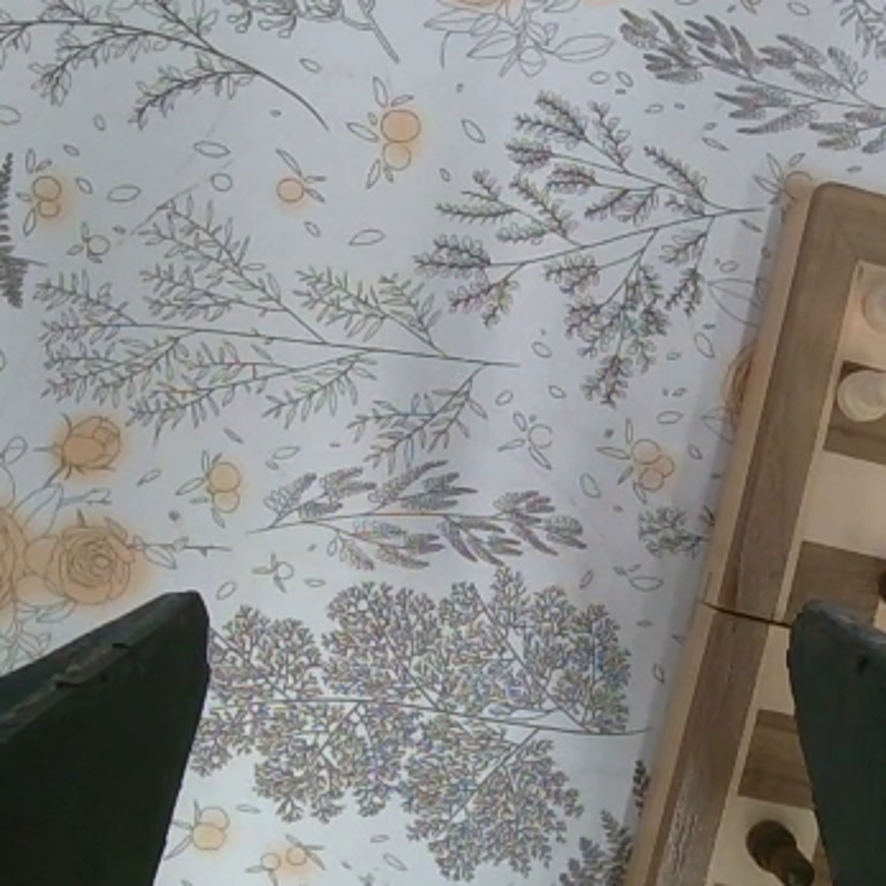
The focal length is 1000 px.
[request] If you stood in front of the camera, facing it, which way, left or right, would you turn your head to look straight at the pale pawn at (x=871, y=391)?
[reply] left
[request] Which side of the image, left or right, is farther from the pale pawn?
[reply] left
